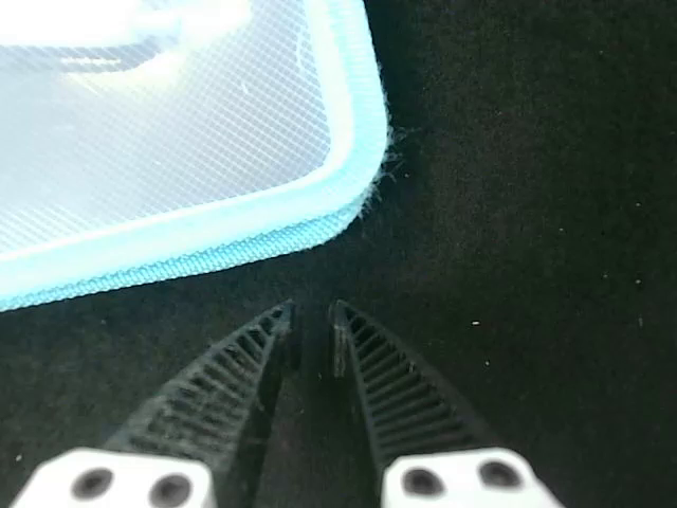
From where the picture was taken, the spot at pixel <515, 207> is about 6.2 in away.
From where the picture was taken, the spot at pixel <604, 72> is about 6.3 in away.
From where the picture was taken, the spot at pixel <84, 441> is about 6.0 in away.
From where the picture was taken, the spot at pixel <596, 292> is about 6.1 in away.
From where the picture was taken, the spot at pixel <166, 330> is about 6.1 in away.
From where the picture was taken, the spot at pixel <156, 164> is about 6.1 in away.
